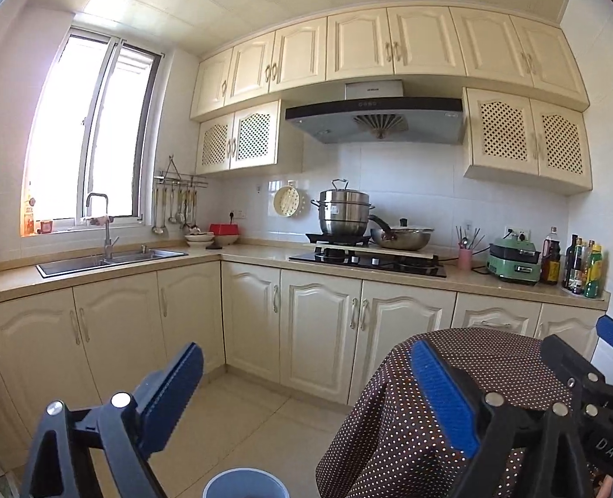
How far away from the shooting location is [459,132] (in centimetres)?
115.4

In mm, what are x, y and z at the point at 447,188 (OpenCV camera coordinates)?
(836, -374, 1418)

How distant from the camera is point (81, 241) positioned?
1.095 meters

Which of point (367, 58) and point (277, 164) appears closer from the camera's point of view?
point (367, 58)

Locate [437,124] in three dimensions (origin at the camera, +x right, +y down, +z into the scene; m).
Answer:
(0.658, -0.645, 1.141)

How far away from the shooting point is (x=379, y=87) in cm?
118.8

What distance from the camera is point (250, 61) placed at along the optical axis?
1485 mm

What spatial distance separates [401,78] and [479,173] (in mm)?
641

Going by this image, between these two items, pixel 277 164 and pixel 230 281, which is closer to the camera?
pixel 230 281

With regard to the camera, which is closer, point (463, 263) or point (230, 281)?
point (463, 263)

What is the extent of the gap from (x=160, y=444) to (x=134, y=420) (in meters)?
0.014

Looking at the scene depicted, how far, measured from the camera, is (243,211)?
2125 millimetres

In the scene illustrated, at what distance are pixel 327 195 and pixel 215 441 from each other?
1.365 metres

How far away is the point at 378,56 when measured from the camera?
111.2cm

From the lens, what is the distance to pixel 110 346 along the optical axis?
0.861 m

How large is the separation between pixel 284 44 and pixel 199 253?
142.5 centimetres

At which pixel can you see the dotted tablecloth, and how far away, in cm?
(407, 417), 33.4 cm

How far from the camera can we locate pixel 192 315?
1.309 meters
